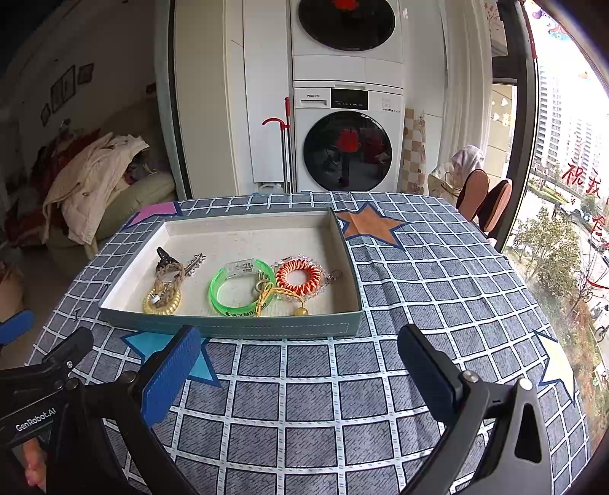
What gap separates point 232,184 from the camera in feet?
3.501

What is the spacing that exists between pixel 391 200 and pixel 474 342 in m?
0.353

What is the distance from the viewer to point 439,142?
117.6 centimetres

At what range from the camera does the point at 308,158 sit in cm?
121.7

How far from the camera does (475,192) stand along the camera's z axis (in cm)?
67.6

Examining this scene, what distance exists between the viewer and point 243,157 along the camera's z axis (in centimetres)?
119.1

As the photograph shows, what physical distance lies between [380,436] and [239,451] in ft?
0.352

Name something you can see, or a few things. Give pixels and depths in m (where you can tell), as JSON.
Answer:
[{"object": "yellow cord", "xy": [268, 294]}, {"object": "green bangle", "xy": [228, 293]}, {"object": "yellow coil band", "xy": [173, 306]}, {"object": "orange woven bracelet", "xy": [298, 277]}, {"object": "braided rope bracelet", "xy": [169, 272]}, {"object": "bench", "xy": [437, 289], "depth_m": 0.257}]

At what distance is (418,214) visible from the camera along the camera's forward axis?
0.419 m

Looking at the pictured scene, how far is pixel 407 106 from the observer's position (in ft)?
3.468

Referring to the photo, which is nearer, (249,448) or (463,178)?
(249,448)

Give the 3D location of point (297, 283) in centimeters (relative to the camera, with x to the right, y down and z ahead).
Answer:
(-0.1, 2.8, 27.3)

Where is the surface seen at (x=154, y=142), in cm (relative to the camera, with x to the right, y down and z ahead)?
(-79.3, -65.1, 99.8)

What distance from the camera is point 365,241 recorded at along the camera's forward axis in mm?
342

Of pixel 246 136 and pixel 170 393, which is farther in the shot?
pixel 246 136

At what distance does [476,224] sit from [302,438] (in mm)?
1052

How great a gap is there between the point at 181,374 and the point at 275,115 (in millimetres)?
1337

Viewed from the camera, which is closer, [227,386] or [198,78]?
[227,386]
